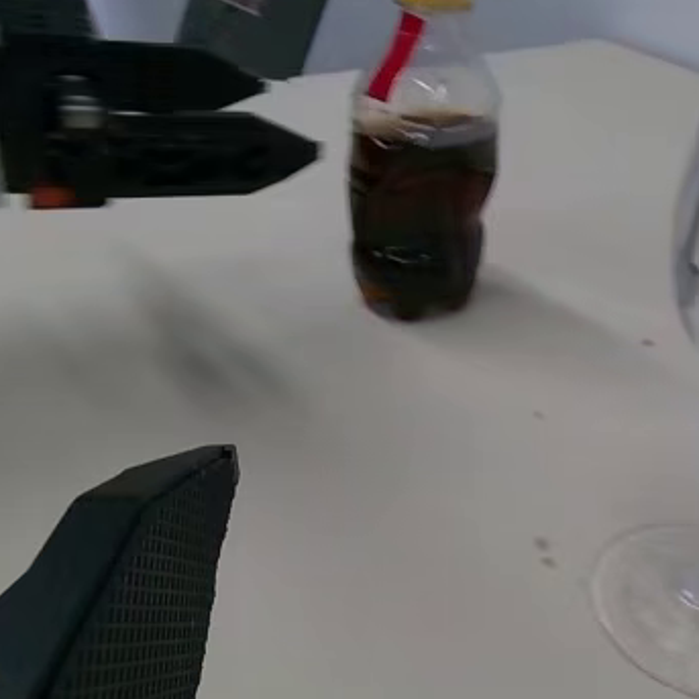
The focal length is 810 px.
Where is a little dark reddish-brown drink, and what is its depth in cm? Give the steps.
Location: (422, 170)
Endpoints: (353, 217), (479, 217)
Apparent size = 479 - 353 = 126 px
Physical size ≈ 5.7 cm
Distance = focal length * physical size / apparent size = 810 * 5.7 / 126 = 36.6 cm
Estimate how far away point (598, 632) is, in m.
0.250
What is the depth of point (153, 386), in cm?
34.2
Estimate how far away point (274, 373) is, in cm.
35.5
